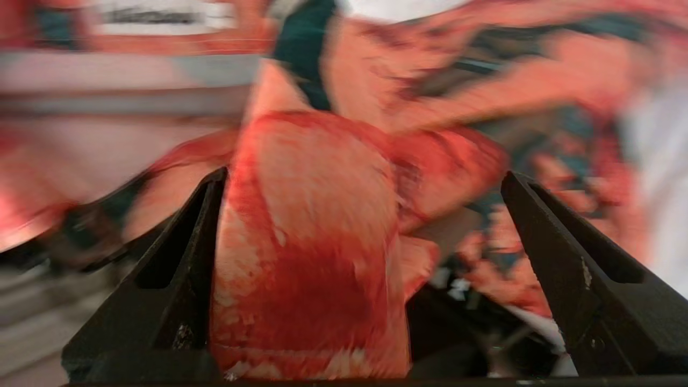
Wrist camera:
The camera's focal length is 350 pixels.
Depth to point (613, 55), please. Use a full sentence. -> In camera coordinates, point (613, 55) has a depth of 0.311 metres.
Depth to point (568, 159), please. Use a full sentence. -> In camera coordinates, point (568, 159) has a depth of 0.353 metres.
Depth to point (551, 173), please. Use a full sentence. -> In camera coordinates, point (551, 173) has a depth of 0.361 metres.
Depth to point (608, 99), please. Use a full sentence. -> In camera coordinates, point (608, 99) has a depth of 0.320 metres.
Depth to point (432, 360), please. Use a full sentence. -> In camera coordinates, point (432, 360) has a depth of 0.452 metres.
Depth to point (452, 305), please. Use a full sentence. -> In camera coordinates, point (452, 305) has a depth of 0.594 metres.
